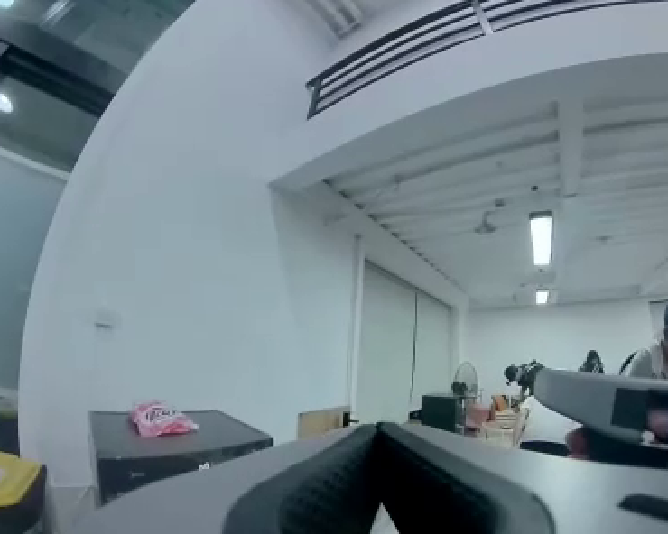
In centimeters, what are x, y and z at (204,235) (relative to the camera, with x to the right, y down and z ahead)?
(-78.8, -19.7, 161.4)

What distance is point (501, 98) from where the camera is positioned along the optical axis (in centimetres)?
107.6

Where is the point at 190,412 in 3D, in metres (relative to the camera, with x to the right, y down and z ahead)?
(-0.686, 0.662, 1.118)

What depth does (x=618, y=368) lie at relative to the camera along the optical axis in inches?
124.12

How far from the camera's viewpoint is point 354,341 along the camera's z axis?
248.8 centimetres

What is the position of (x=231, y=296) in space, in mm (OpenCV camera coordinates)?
(-646, 183, 1688)

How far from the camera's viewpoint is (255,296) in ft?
5.964

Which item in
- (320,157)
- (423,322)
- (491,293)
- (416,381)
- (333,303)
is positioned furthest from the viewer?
(491,293)

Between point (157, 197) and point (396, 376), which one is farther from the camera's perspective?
point (396, 376)

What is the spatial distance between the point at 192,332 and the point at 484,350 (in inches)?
207.06

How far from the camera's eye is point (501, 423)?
3.550 m

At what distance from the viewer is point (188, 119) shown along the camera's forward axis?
158.8 centimetres

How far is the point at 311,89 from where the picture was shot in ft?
8.283

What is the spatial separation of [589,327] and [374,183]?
4.958 metres

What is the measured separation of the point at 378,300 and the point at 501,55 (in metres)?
2.711

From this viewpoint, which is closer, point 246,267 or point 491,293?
point 246,267

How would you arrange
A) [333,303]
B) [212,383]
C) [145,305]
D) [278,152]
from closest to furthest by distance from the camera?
[145,305] < [212,383] < [278,152] < [333,303]

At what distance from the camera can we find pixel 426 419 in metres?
2.545

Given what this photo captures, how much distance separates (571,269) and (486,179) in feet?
8.676

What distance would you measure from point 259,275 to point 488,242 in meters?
2.654

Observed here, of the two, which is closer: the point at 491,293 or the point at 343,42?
the point at 343,42

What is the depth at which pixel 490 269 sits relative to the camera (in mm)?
3712

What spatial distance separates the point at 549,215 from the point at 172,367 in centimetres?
274.6
